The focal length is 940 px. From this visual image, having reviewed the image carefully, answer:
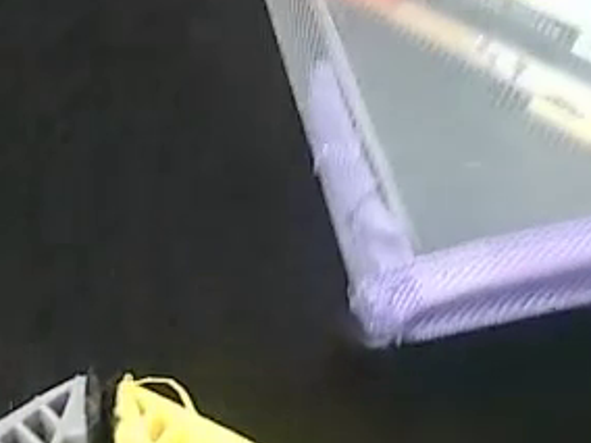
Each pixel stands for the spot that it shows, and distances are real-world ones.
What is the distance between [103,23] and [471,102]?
97 millimetres

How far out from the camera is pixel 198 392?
20.2 cm

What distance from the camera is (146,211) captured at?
220 millimetres

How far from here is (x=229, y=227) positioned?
221mm

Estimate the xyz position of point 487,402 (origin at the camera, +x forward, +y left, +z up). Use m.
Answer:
(0.208, -0.041, -0.039)

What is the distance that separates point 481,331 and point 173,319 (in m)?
0.069

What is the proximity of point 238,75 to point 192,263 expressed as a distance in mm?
54

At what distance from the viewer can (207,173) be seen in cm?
22.6

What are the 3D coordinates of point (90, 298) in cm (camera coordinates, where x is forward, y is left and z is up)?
(20.8, 4.6, -1.7)

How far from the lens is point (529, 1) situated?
0.261 m

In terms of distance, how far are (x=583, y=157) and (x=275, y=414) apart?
0.342ft

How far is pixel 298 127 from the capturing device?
23.5 centimetres

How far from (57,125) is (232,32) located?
5.3cm

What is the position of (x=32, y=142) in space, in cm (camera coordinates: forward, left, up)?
(22.4, 6.3, 1.9)

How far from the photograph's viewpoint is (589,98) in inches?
9.94

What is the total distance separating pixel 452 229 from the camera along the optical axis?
0.231 meters

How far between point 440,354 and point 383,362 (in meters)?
0.013

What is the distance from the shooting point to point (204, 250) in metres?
0.217
